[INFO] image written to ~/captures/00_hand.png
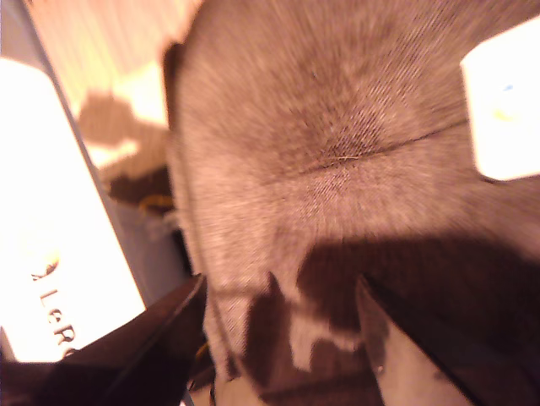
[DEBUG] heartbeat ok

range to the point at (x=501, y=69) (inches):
5
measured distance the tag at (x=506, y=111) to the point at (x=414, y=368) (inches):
4
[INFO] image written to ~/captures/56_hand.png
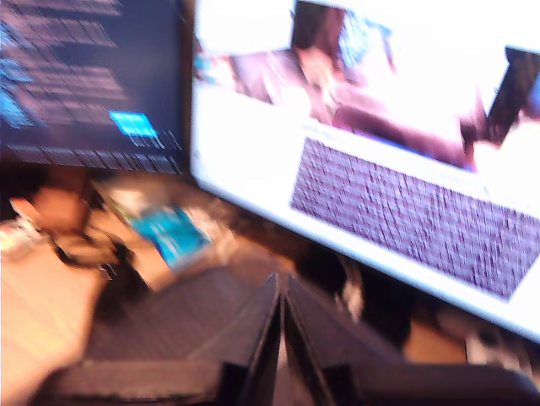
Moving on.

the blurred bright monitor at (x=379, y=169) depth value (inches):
16
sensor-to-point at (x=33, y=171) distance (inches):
24
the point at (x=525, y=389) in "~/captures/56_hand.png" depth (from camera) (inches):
2
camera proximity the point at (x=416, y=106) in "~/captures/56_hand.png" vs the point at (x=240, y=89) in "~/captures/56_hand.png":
point at (x=416, y=106) in "~/captures/56_hand.png"
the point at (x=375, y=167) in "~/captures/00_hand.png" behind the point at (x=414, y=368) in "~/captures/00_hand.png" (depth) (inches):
3
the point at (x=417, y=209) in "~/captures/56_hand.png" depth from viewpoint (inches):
16
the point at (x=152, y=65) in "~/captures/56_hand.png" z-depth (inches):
19
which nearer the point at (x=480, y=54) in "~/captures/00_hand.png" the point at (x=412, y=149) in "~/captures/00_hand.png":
point at (x=480, y=54) in "~/captures/00_hand.png"
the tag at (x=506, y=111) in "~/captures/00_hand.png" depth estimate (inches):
5
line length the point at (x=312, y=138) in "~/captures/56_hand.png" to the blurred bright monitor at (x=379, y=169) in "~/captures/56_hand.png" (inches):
3
